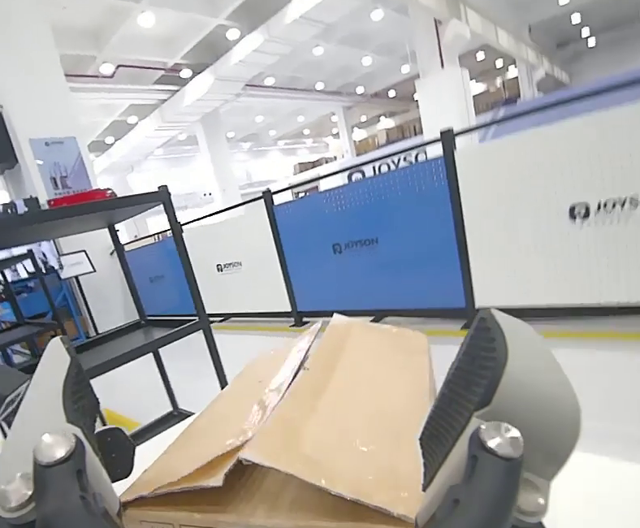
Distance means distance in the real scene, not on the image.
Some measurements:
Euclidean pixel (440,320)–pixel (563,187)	108 centimetres
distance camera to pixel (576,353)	190 centimetres
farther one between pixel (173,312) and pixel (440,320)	pixel (173,312)
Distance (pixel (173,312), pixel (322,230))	223 centimetres
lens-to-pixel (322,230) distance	310 centimetres
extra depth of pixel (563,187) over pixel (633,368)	42 centimetres
